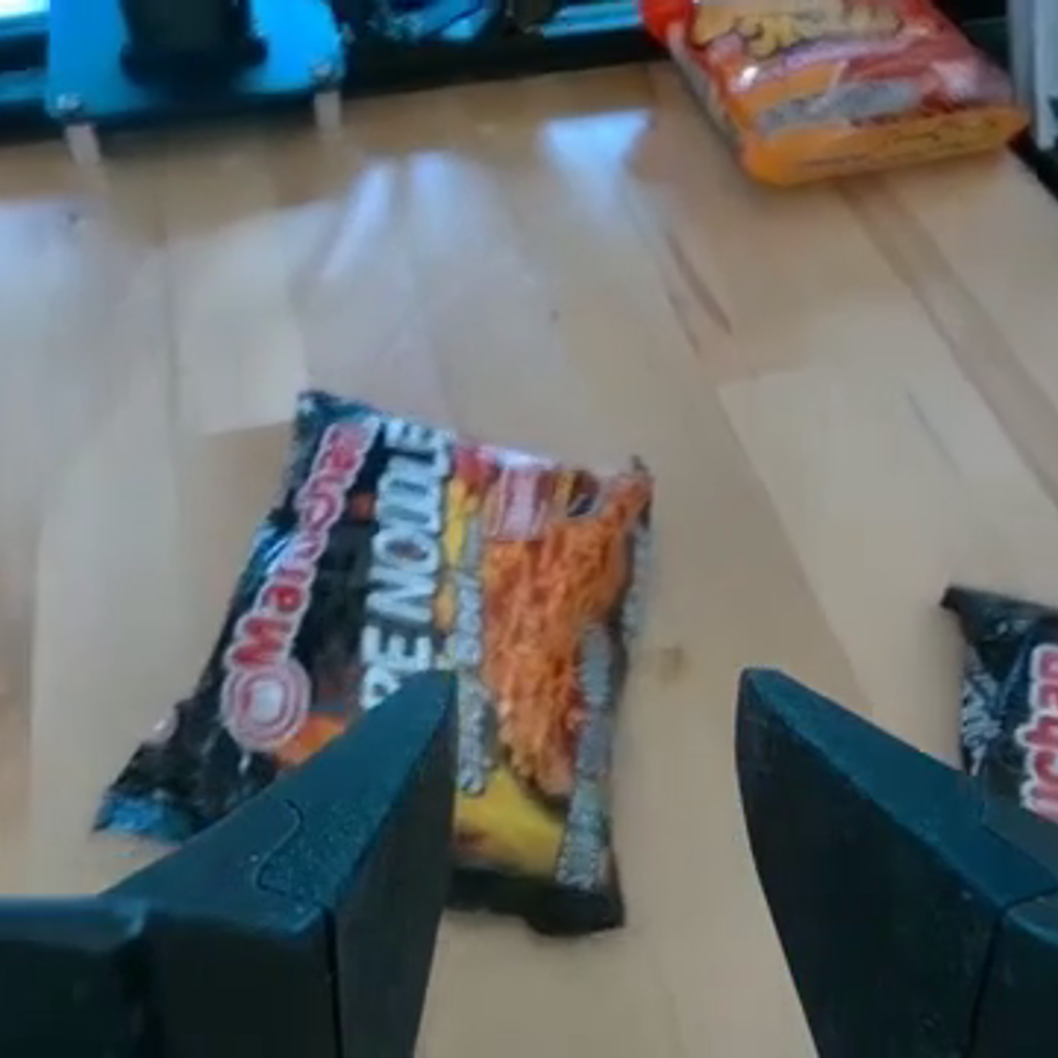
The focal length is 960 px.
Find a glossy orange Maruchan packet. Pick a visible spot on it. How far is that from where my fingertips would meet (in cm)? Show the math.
Where the fingertips would meet: at (593, 706), depth ≈ 11.0 cm
Glossy orange Maruchan packet: at (844, 86), depth ≈ 38.9 cm
Forward = object depth − fingertip depth = 38.9 − 11.0 = 27.9 cm
Right of the fingertips ≈ 13.0 cm
Down from the fingertips ≈ -20.5 cm
Total distance = √(forward² + right² + down²) = √(27.9² + 13.0² + (-20.5)²) = 37.0 cm
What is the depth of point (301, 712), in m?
0.233
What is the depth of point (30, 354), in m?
0.348
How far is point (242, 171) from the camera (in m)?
0.411
